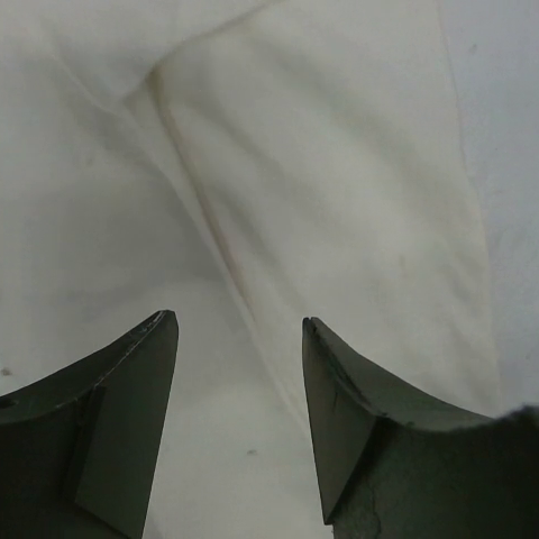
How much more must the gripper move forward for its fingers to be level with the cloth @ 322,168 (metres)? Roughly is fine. 0.09 metres.
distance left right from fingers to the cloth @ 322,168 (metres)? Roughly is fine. 0.04 metres right.
